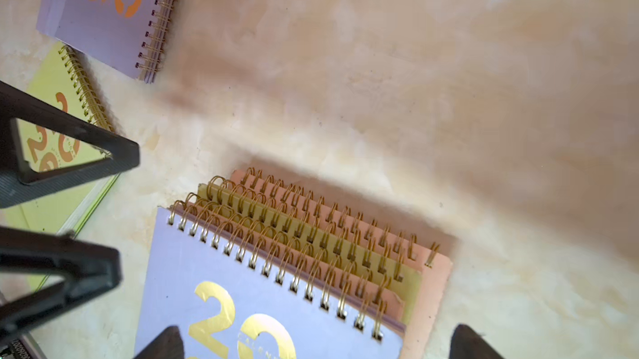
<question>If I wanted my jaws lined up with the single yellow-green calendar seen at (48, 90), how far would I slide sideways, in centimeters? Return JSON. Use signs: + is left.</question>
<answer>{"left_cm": 27.8}</answer>
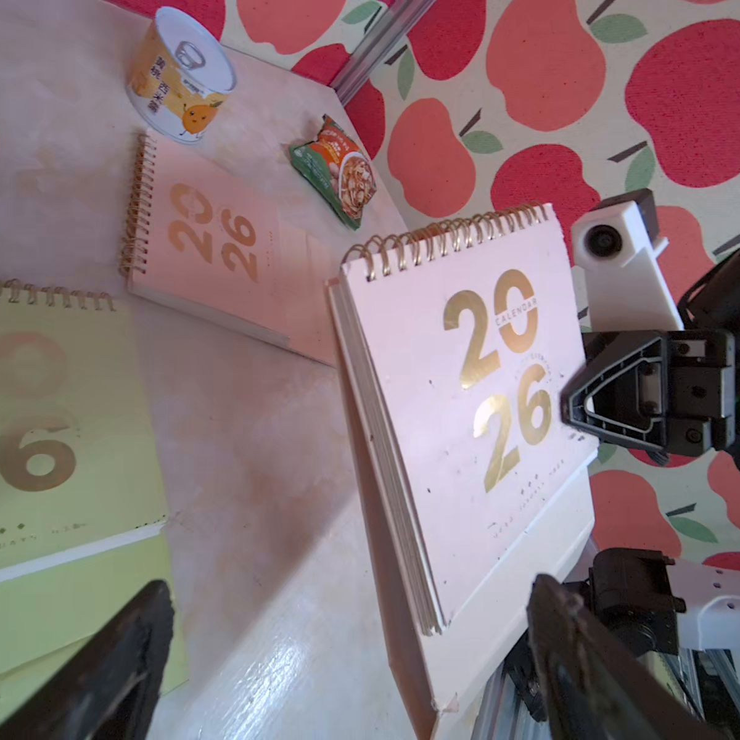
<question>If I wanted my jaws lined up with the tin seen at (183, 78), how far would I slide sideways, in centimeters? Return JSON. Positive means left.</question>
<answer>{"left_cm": 13.1}</answer>
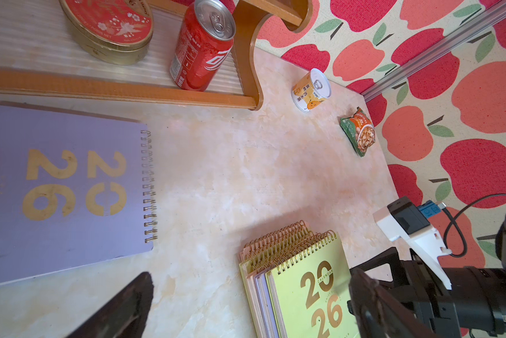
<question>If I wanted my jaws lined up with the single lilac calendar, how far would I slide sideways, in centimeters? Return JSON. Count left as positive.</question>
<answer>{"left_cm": 18.5}</answer>
